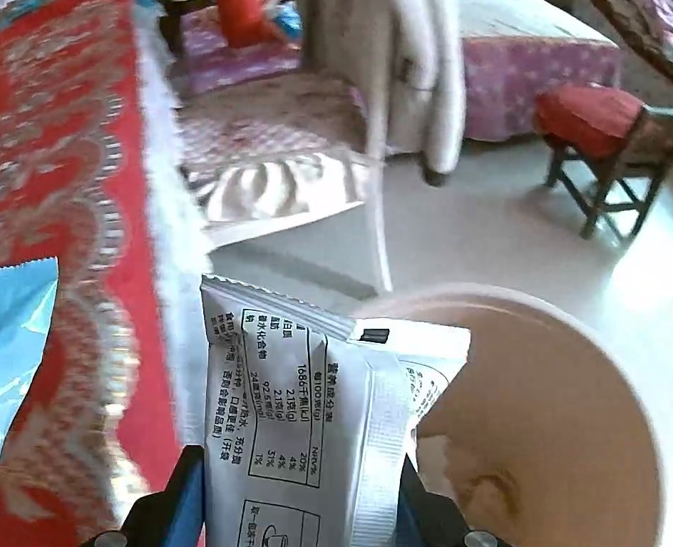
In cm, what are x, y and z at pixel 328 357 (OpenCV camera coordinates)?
(-0.2, 1.8, 9.5)

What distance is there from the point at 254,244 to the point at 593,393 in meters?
1.101

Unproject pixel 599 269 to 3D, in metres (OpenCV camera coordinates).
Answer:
(0.782, -0.042, 1.144)

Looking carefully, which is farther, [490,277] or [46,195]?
[490,277]

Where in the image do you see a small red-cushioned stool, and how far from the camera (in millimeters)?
[602, 133], 968 millimeters

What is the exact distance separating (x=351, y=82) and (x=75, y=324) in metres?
0.812

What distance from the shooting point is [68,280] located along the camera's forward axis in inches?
9.76

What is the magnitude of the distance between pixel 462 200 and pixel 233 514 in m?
1.324

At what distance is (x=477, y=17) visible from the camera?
4.175ft

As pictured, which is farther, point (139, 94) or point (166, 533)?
point (139, 94)

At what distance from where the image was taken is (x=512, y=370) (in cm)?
30.1

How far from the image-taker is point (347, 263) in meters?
1.193

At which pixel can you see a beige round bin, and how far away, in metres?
(554,433), 0.298 metres

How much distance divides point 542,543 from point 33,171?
58.4 centimetres

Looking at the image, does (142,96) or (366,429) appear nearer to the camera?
(366,429)

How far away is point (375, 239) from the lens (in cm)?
94.4

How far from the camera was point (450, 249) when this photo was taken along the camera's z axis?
1197 millimetres

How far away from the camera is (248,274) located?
1.192 m

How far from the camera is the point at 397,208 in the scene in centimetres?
129.7

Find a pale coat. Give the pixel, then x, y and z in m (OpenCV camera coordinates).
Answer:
(396, 6), at (0.085, -0.347, 0.488)
